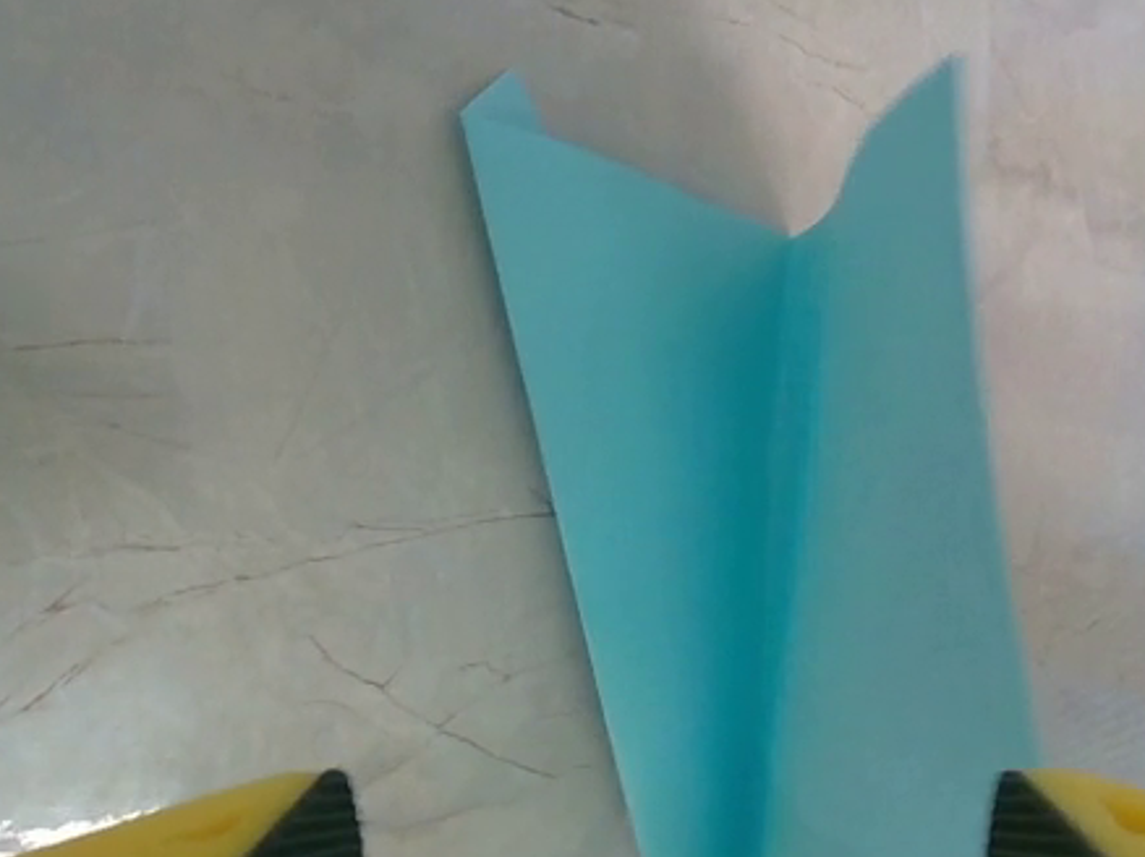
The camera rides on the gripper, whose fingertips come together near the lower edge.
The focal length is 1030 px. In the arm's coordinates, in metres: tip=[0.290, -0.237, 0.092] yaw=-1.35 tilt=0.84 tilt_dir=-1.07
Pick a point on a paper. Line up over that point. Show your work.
Paper: at (756, 395)
Going straight down, the gripper lands at: (273, 601)
Offset right in the picture: about 0.097 m
Offset up in the picture: about 0.015 m
Picture right, in the arm's axes = (cos(yaw), sin(yaw)) = (cos(-1.35), sin(-1.35)) = (0.219, -0.976)
Picture up, in the arm's axes = (-sin(yaw), cos(yaw)) = (0.976, 0.219)
Move = offset right * picture right + offset up * picture up = 0.097 * (0.219, -0.976) + 0.015 * (0.976, 0.219) = (0.036, -0.091) m
Goal = tip + move = (0.290, -0.237) + (0.036, -0.091) = (0.326, -0.328) m
Length of the move = sqrt(0.036^2 + (-0.091)^2) = 0.098 m
Lined up before moving (within 0.02 m)? 0.098 >= 0.02, so no
